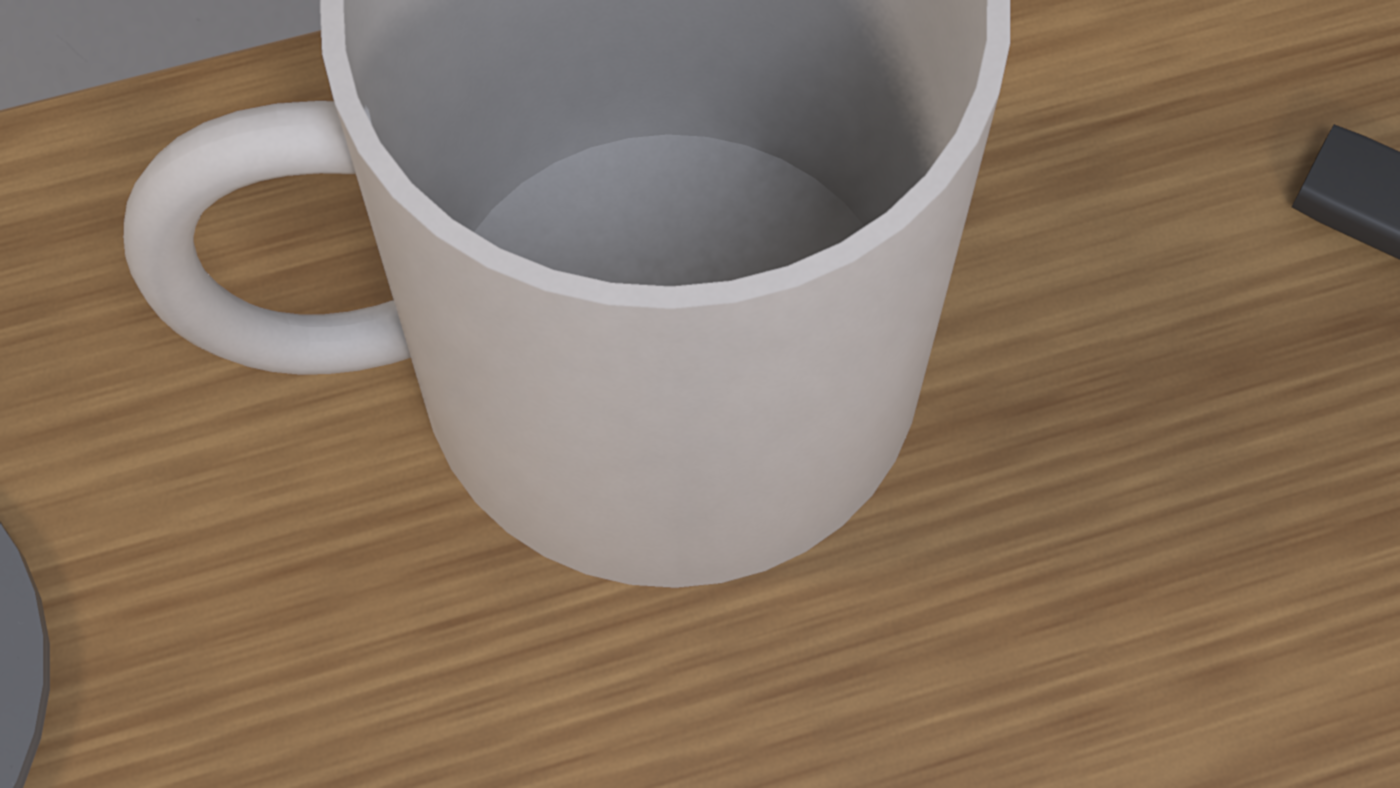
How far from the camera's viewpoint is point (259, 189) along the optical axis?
381mm

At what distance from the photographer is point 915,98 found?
12.66 inches

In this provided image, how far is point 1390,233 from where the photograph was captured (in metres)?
0.370

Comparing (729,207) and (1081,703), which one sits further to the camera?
(729,207)

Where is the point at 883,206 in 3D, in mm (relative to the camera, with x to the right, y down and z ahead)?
(32, -33, 360)

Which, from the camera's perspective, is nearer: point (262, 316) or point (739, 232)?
point (262, 316)

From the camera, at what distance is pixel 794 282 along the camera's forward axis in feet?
0.823

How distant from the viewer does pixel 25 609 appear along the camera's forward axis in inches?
13.54

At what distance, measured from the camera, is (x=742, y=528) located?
32.8 cm

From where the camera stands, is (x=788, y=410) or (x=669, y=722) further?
(x=669, y=722)

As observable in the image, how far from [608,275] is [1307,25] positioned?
14.7 centimetres

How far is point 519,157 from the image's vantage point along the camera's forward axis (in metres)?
0.369

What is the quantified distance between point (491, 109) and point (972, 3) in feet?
0.331

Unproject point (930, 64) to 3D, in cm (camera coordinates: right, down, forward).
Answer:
(3.5, -5.0, 30.9)

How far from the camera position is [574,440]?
0.966 feet

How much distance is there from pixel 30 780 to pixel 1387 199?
25.9 centimetres

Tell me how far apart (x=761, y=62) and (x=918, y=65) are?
0.046 metres

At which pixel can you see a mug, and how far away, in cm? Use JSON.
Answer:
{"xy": [624, 192], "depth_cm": 37.7}
